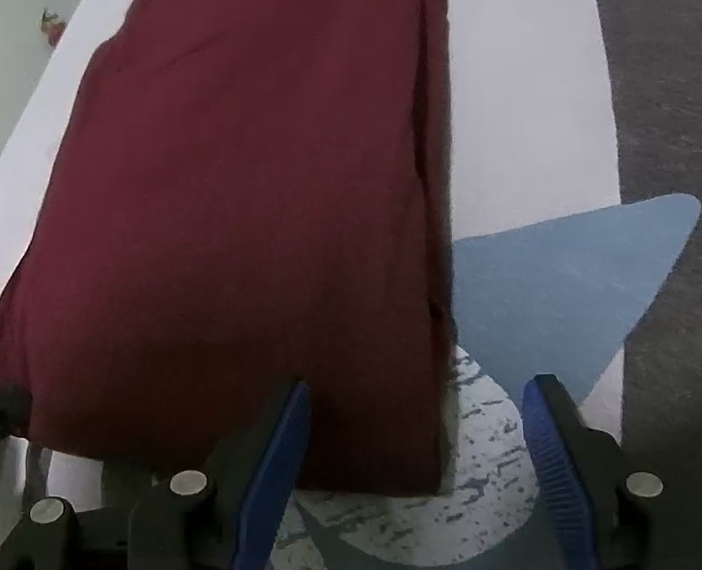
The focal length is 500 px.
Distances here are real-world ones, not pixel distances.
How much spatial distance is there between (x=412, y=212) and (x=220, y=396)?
0.087 m

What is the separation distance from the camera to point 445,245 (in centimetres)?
15.0

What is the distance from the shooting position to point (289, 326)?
15.8 cm

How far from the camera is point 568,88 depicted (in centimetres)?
14.7

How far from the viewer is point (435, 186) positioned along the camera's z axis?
156 mm

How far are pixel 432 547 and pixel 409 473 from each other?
22 millimetres

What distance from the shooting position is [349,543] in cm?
13.4

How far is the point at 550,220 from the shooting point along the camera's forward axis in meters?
0.136

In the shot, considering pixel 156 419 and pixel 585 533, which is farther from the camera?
pixel 156 419

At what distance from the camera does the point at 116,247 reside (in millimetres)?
212

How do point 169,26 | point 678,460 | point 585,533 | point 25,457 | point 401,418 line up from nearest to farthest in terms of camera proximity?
point 585,533
point 678,460
point 401,418
point 25,457
point 169,26

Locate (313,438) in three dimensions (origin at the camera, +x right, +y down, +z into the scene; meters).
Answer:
(-0.012, 0.045, 0.143)

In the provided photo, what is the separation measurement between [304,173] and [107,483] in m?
0.153

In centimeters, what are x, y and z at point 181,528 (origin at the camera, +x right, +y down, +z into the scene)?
(-2.8, 3.9, 7.1)

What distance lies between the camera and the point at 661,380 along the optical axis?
0.107 m

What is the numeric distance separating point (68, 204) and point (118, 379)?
0.439 ft

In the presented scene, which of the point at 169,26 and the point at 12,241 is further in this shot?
the point at 12,241

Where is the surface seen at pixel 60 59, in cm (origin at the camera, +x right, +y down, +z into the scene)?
(-38.6, -27.6, 52.0)

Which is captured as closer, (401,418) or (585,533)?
(585,533)

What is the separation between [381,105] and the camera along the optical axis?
171mm

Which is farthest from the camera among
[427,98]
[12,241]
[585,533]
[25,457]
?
[12,241]

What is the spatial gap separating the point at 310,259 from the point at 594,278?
0.288 feet

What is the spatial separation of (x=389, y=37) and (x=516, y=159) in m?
0.078
